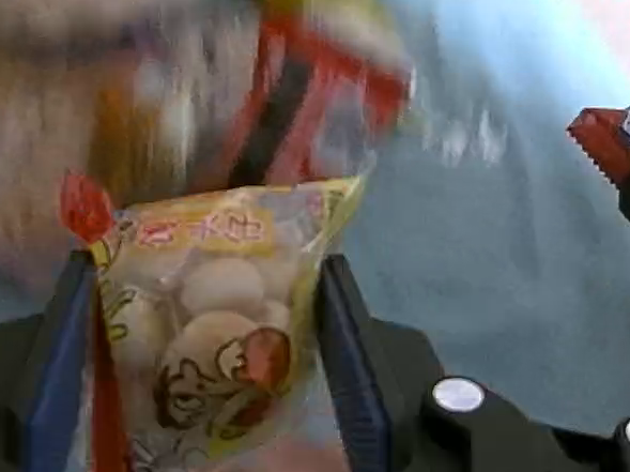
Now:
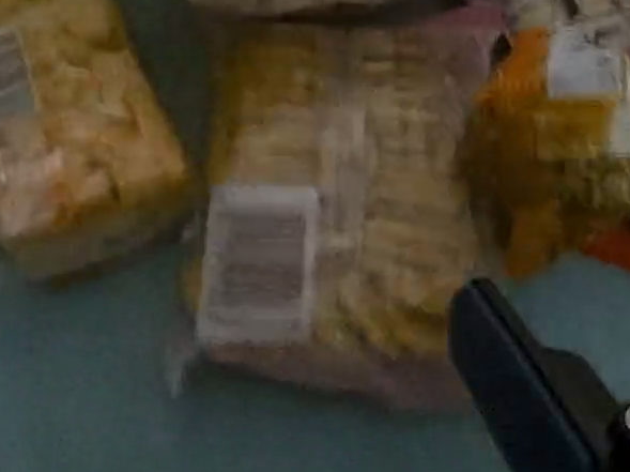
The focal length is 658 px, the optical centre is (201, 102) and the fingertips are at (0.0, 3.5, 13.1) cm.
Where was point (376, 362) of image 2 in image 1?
[17, 250]
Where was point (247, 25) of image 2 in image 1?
out of view
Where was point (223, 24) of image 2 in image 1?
out of view
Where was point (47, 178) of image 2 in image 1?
out of view
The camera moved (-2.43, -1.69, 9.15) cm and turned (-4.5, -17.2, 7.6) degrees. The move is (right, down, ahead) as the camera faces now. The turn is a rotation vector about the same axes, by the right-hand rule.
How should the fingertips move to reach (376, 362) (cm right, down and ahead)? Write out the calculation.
Same point in image 1: (17, 250)
Lens distortion: significant, but it mostly cancels in the depth
With the camera's turn undone = (17, 250) rotated by (4.5, 17.2, -7.6) degrees = (236, 201)
Shift in y = 201 - 362 = -161 px
Pixels from centre = 201 - 102 = 99 px
Depth = (focal length × move down - pixels from centre × move ahead) / shift = (658 × (-1.69) - 99 × 9.15) / (-161) = (-1112.02 - 905.85) / (-161) = -2017.87 / (-161) = 12.5 cm
Right of the camera ≈ 3.6 cm
Down from the camera ≈ 5.4 cm
Offset = (right, down, depth) - fingertips = (3.6, 5.4, 12.5) - (0.0, 3.5, 13.1) = (3.6, 1.9, -0.6) cm
Between the fingers? maybe
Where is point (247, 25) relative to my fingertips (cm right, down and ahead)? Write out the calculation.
Same point in image 1: out of view, so can't triangulate
Depth by eye ≈ 15.8 cm
Right of the camera = (x - centre x) × depth / focal length = (247 - 201) × 15.8 / 658 = 1.1 cm
Down from the camera = (y - centre y) × depth / focal length = (25 - 102) × 15.8 / 658 = -1.8 cm
Offset = (right, down, depth) - fingertips = (1.1, -1.8, 15.8) - (0.0, 3.5, 13.1) = (1.1, -5.3, 2.7) cm
Between the fingers? no
